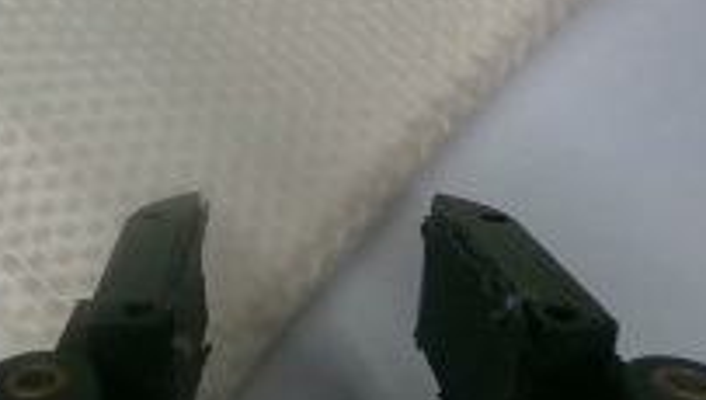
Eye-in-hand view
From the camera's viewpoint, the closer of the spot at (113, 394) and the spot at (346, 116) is the spot at (113, 394).
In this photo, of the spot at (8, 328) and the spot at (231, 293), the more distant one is the spot at (231, 293).
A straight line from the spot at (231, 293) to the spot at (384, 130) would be 4 cm long.
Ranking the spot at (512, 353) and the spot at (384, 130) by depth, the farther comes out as the spot at (384, 130).
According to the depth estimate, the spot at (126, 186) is 12 cm from the camera.
